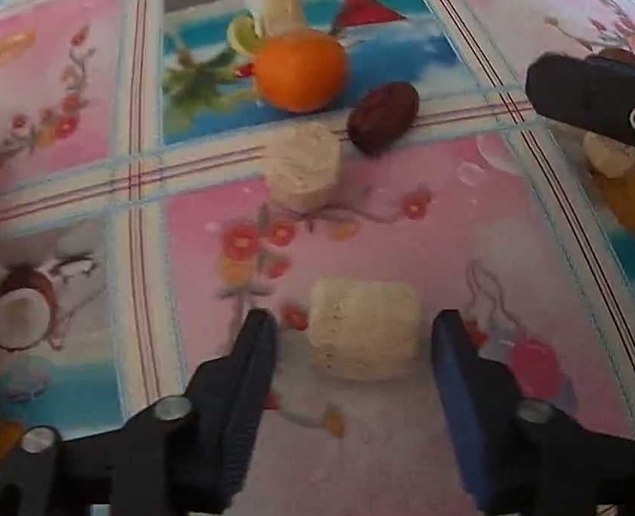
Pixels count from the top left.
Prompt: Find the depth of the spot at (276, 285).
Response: approx. 132 millimetres

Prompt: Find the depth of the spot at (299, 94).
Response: approx. 142 millimetres

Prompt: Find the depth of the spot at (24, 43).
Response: approx. 180 millimetres

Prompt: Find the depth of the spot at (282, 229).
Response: approx. 139 millimetres

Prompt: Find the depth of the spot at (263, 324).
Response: approx. 109 millimetres

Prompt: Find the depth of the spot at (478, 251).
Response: approx. 135 millimetres

